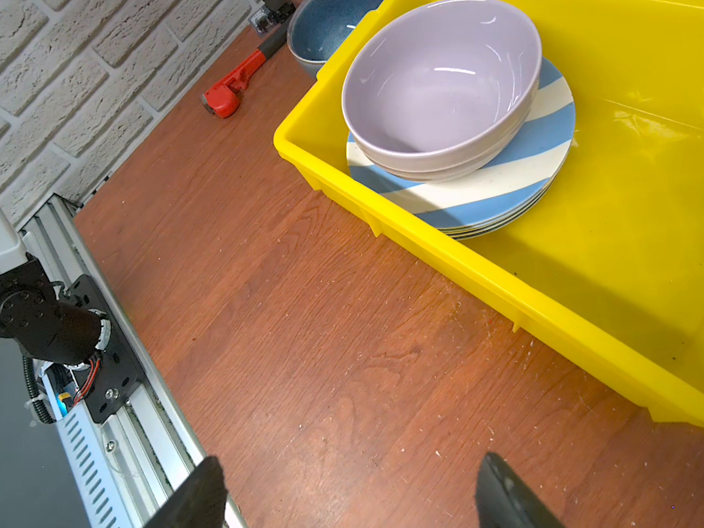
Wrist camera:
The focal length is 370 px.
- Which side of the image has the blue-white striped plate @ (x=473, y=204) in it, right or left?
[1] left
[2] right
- [2] right
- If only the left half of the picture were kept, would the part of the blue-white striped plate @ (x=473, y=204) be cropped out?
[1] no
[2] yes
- [2] yes
